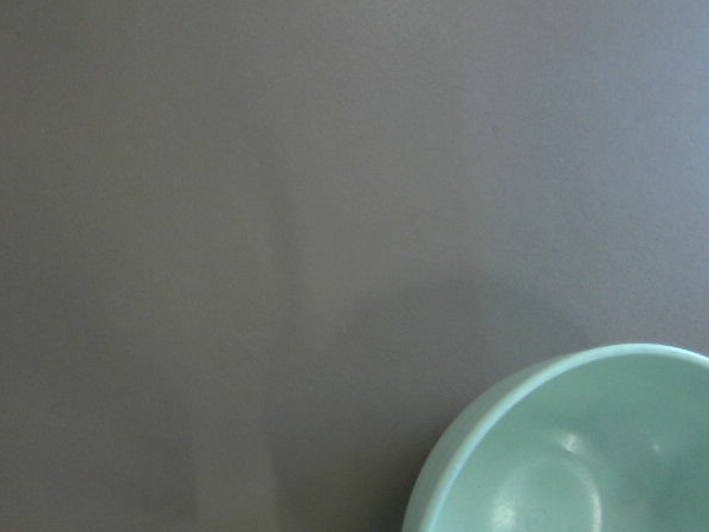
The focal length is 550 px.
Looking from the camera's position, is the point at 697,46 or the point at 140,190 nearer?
the point at 140,190

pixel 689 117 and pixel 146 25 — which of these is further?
pixel 689 117

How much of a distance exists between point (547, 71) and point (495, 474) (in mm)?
154

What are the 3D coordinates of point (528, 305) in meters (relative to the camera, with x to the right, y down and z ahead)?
(0.066, 0.015, 0.209)

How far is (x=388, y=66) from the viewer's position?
0.20 m

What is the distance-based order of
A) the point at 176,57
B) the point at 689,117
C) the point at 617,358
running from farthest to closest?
the point at 689,117, the point at 176,57, the point at 617,358

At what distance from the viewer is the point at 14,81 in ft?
0.58

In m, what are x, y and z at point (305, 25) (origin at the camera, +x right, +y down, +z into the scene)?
(-0.017, -0.086, 0.199)

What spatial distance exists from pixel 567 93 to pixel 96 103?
6.88 inches

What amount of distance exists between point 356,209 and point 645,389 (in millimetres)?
113

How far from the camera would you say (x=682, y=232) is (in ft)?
0.74

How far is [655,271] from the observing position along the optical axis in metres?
0.22

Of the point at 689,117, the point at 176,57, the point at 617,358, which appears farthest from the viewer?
the point at 689,117

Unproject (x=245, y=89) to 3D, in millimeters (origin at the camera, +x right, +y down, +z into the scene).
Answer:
(-38, -61, 193)

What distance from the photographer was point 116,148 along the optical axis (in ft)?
0.60

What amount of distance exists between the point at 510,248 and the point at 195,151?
120mm

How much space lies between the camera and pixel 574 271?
214mm

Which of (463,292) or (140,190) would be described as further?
(463,292)

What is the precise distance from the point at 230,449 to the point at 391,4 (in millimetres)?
170

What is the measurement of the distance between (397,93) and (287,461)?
13.7 cm

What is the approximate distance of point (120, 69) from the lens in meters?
0.18

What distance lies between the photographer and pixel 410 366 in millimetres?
198

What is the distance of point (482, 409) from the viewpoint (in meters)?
0.17
